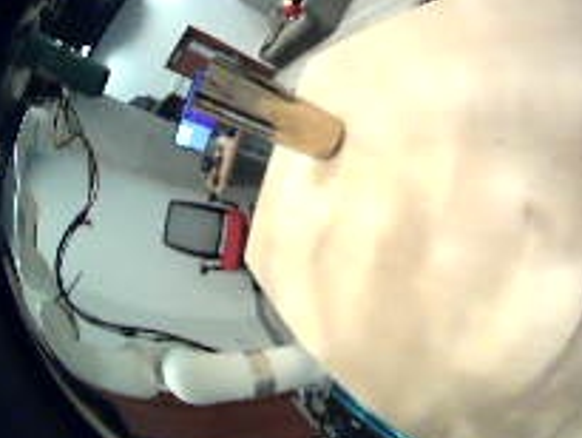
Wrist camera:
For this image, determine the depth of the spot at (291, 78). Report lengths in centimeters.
276.8 cm

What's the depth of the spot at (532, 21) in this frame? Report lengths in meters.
0.066 m

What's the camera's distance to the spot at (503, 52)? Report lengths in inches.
4.6 in

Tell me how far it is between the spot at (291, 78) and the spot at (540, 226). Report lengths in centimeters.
336.6 cm

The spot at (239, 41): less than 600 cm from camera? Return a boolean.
True

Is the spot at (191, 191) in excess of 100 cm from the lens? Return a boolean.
True

